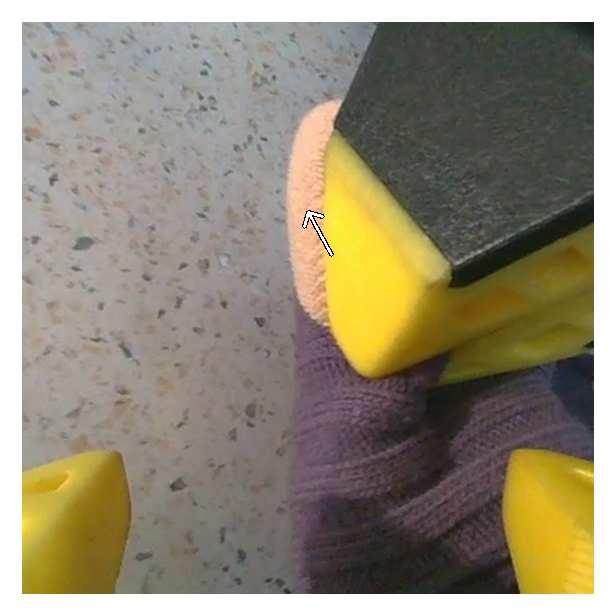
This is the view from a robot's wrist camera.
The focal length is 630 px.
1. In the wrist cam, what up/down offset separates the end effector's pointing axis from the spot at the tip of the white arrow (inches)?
1.1 in up
